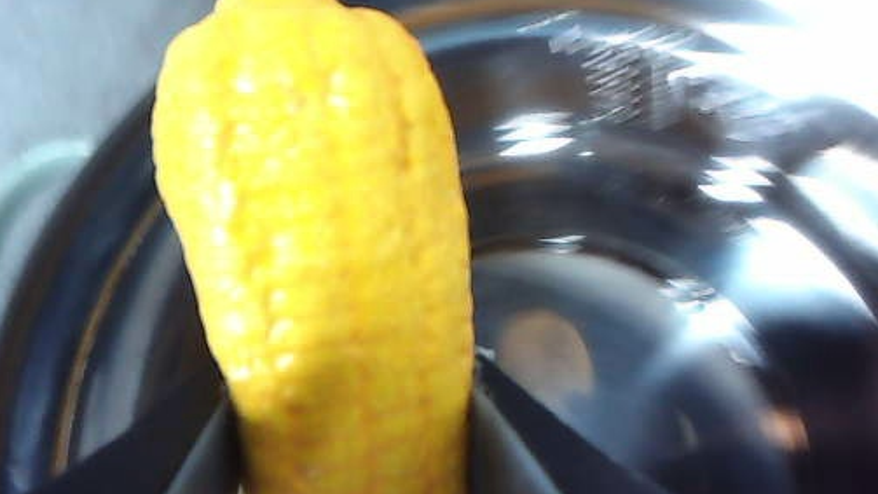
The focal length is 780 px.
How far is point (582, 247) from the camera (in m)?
0.252
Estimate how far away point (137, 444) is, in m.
0.094
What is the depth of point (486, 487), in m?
0.110
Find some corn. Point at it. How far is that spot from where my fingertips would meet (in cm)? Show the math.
Where the fingertips would meet: pixel (362, 367), depth ~ 13.4 cm
Corn: pixel (308, 182), depth ~ 9.7 cm
Forward = object depth - fingertip depth = 9.7 - 13.4 = -3.7 cm
Right of the fingertips ~ -0.7 cm
Down from the fingertips ~ -3.0 cm
Distance = sqrt(forward**2 + right**2 + down**2) = sqrt((-3.7)**2 + (-0.7)**2 + (-3.0)**2) = 4.8 cm
